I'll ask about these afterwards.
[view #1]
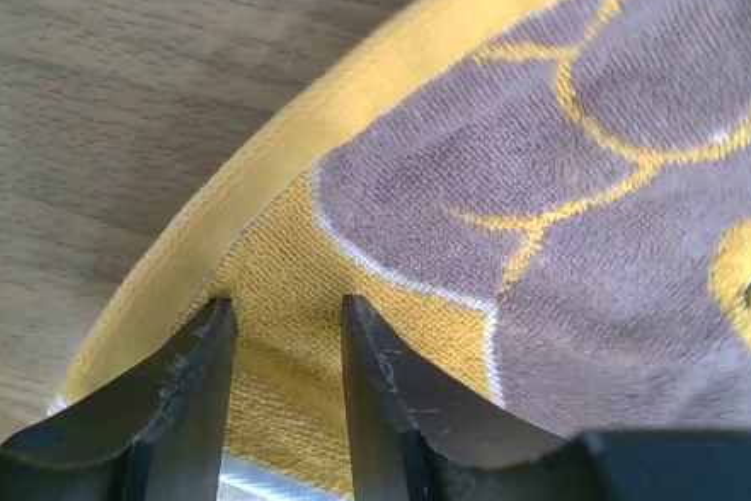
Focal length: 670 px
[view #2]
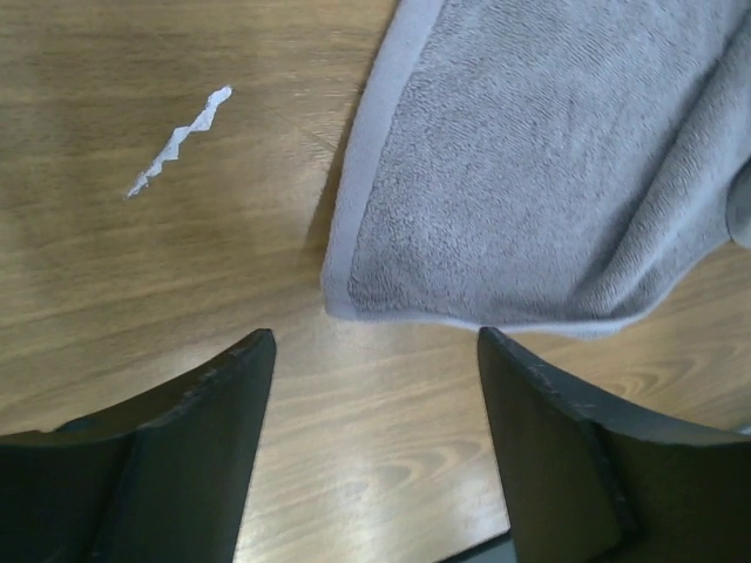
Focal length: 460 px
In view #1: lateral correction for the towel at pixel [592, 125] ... Right 0.07 m.
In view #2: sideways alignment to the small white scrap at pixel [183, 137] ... Left 0.06 m.
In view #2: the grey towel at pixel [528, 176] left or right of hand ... Right.
